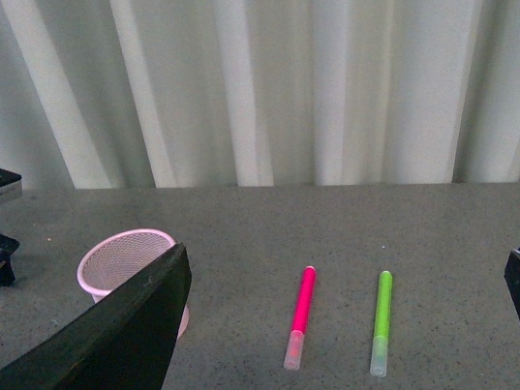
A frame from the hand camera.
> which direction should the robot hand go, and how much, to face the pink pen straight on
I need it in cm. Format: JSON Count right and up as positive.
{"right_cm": -1.7, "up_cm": -27.7}
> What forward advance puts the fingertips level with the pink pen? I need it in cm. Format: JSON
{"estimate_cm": 21.4}
